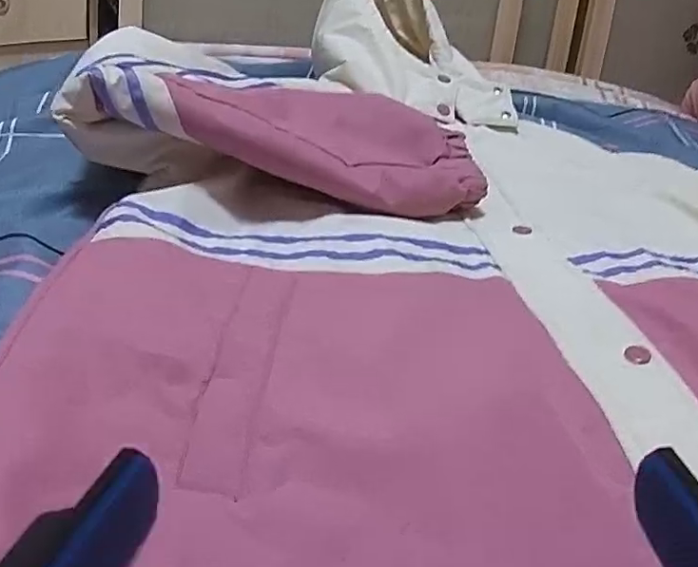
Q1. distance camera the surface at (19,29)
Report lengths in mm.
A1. about 1055 mm

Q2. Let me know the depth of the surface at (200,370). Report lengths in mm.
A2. about 222 mm

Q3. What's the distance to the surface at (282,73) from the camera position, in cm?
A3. about 74.0 cm

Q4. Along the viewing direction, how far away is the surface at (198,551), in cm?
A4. about 15.8 cm

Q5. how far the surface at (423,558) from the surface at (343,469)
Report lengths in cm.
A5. about 4.1 cm

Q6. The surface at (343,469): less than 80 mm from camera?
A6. no

